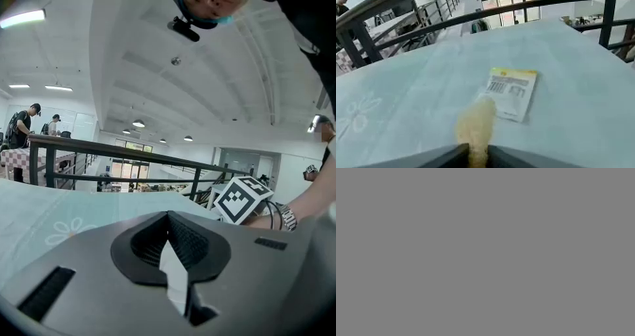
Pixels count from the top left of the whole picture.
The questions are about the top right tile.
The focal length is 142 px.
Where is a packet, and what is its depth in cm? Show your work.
Pixel: (512, 92)
Edges: (487, 85), (530, 98)
Size in the image = √((530 - 487)² + (98 - 85)²) = 45 px
Physical size ≈ 7.7 cm
Distance = focal length · physical size / size in the image = 142 · 7.7 / 45 = 24.3 cm
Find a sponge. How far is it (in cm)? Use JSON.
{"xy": [475, 143], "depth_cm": 10.2}
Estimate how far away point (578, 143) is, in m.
0.140
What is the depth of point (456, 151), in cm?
9.4
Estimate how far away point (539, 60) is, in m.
0.285
